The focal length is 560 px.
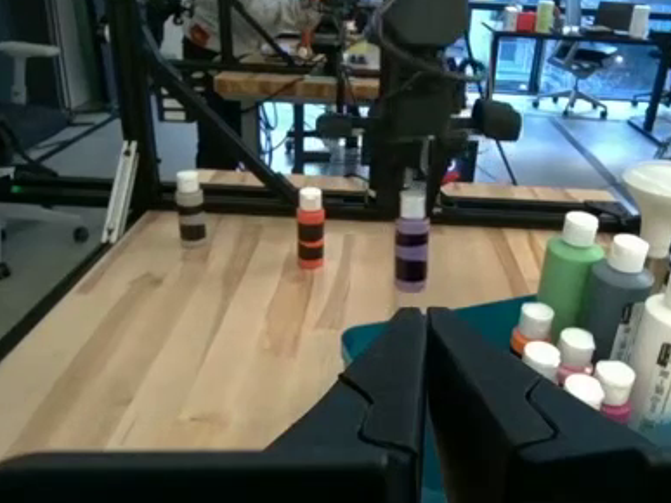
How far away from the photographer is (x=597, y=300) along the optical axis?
1.450 feet

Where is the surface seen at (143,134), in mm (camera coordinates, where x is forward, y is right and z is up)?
(811, -268, 165)

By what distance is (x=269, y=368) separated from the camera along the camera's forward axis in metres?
0.546

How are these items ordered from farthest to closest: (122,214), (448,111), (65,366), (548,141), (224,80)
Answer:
(548,141), (224,80), (122,214), (65,366), (448,111)

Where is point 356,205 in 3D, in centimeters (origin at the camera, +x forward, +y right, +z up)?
(85.3, 3.3, 7.0)

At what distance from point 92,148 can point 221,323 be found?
3.014 m

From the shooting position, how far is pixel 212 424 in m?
0.482

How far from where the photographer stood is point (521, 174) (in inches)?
124.37

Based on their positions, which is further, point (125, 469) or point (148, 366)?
point (148, 366)

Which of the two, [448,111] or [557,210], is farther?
[557,210]

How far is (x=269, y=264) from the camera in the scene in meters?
0.728

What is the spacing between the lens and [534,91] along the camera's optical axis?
173.46 inches

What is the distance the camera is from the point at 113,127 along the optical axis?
3.637 metres

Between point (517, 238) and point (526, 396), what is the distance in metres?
0.778

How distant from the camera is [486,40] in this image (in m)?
3.886

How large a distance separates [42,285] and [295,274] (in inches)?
67.91

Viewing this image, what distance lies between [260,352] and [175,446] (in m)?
0.133

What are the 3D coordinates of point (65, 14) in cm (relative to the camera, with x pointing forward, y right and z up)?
(354.1, -164.4, 144.7)

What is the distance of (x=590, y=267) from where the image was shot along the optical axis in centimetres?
45.7

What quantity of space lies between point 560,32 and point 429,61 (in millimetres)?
3780

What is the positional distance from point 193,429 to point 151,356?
11.4 cm

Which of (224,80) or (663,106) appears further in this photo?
(663,106)

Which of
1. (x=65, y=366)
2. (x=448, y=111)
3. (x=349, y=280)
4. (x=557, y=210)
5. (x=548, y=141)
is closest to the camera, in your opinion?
(x=448, y=111)
